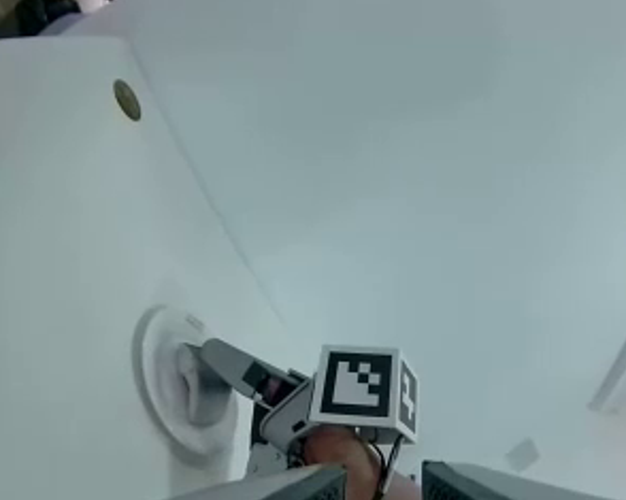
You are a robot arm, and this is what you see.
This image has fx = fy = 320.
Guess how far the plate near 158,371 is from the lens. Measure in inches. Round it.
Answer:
11 inches.
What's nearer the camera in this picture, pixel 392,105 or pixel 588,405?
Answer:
Pixel 392,105.
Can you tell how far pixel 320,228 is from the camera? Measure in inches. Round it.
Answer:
26 inches.
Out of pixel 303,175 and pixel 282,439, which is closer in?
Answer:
Pixel 282,439.
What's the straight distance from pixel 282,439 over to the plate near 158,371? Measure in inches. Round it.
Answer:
5 inches.
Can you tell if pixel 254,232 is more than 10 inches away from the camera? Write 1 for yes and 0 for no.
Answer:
1
